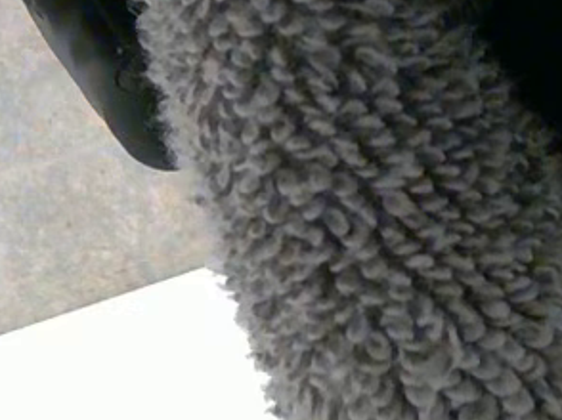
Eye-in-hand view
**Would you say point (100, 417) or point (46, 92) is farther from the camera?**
Point (46, 92).

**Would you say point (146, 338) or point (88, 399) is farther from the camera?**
Point (146, 338).

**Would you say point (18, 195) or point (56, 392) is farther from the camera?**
Point (18, 195).

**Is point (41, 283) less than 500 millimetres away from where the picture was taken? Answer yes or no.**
No.

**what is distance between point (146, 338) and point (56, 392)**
64 millimetres.

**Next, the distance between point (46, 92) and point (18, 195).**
83 millimetres.

